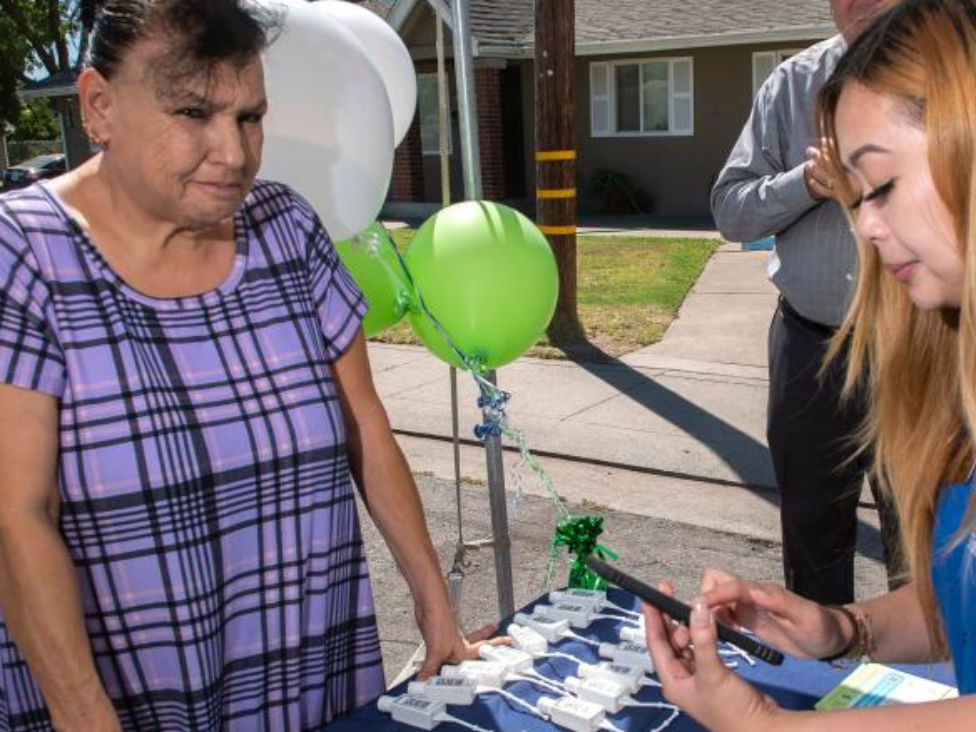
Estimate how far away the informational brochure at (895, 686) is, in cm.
181.8
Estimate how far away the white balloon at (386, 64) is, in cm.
255.1
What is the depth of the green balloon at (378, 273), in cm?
249.0
